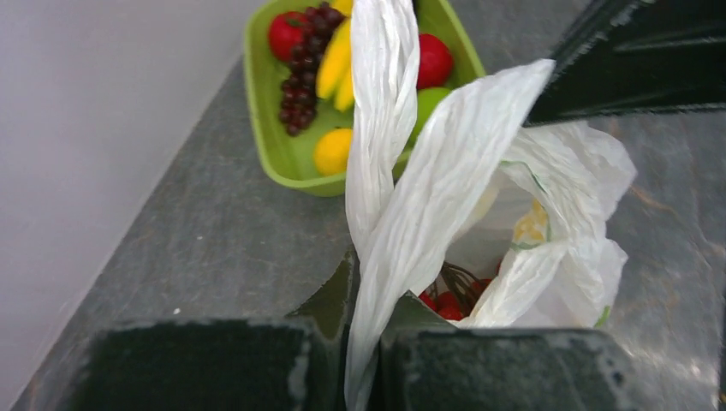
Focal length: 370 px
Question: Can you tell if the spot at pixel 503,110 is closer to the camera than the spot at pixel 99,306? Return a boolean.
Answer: True

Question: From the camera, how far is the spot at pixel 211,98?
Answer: 24.3 inches.

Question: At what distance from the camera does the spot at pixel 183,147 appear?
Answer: 23.0 inches.

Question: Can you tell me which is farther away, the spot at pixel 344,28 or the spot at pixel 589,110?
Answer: The spot at pixel 344,28.

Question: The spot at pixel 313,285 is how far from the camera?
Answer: 17.3 inches.

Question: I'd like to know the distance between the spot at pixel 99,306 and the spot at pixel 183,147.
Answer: 10.0 inches.

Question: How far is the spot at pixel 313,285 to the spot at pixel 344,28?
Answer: 12.9 inches.

